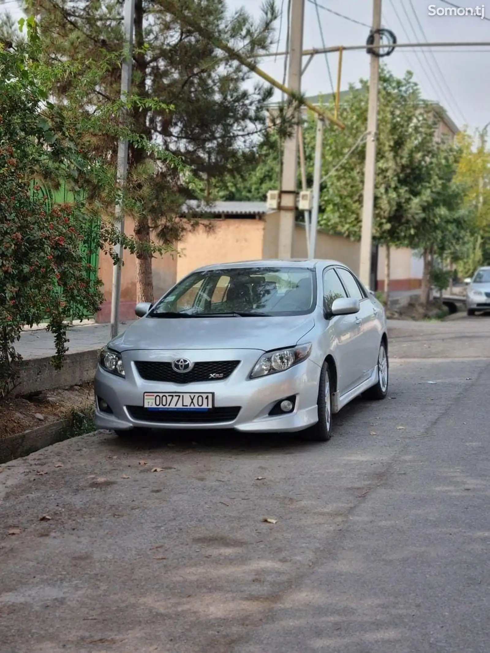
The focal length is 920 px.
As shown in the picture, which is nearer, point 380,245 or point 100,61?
point 100,61

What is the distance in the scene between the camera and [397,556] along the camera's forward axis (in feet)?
15.2

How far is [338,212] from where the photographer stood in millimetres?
30234

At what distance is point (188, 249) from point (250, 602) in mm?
23573

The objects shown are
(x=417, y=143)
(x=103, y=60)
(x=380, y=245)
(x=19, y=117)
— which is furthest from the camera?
(x=380, y=245)

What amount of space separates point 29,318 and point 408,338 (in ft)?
41.8

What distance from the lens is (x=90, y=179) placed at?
27.1 ft

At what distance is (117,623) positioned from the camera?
3.82 metres

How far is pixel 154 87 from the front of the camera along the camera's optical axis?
11.6 m

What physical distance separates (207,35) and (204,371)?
19.5 feet

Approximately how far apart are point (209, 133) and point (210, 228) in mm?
1610

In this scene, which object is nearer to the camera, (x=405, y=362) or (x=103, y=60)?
(x=103, y=60)

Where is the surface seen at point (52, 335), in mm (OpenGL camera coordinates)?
(-2326, -104, -11141)

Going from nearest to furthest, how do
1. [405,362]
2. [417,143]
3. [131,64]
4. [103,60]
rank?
[103,60]
[131,64]
[405,362]
[417,143]

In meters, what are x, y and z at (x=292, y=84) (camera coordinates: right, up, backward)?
(0.79, 4.06, -15.47)

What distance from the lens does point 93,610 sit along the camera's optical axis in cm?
397

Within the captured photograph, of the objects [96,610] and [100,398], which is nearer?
[96,610]

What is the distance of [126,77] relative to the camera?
1015 centimetres

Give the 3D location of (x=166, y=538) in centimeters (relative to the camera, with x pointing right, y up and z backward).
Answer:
(-42, -115, -500)

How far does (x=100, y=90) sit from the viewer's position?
12070 mm

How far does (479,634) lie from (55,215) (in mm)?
4732

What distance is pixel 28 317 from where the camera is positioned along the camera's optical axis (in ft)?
23.1

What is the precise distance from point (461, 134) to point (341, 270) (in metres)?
47.4
